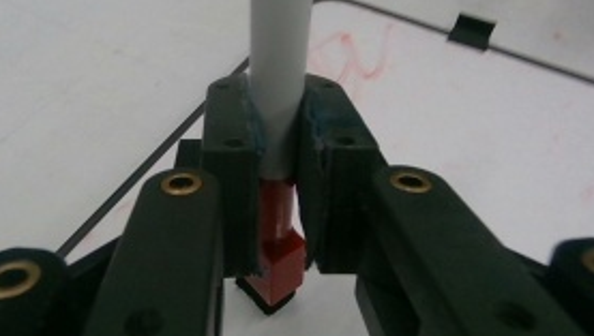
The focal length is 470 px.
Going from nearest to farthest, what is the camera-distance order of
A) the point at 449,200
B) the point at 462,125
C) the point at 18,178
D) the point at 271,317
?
the point at 449,200 → the point at 271,317 → the point at 18,178 → the point at 462,125

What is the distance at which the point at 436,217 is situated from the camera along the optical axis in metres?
0.07

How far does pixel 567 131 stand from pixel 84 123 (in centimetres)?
17.7

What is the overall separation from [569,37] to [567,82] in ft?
0.13

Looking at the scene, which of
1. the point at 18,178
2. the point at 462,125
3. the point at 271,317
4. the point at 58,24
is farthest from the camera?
the point at 58,24

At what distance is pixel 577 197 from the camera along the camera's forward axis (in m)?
0.16

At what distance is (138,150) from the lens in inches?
6.22

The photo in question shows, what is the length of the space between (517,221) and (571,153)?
4.1cm

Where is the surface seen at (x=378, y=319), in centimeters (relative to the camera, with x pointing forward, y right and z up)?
(8.1, 1.3, -2.5)

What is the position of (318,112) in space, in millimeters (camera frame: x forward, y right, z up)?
(92, 4, 11)

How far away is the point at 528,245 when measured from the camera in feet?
0.48

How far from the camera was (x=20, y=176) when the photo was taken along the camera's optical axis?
0.15m

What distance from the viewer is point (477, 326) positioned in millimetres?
53

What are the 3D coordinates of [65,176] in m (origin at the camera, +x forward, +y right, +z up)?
(0.149, -0.078, -0.003)

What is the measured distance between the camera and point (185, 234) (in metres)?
0.06

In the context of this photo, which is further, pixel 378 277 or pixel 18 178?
pixel 18 178

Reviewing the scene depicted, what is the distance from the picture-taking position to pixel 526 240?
147 millimetres

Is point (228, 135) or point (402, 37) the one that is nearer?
point (228, 135)

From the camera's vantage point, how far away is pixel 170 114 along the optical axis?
170mm

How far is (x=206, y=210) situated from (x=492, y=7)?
0.22 m

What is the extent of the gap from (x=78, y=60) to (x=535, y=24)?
0.686 ft

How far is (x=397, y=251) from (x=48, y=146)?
135 millimetres

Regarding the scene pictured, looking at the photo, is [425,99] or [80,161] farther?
[425,99]
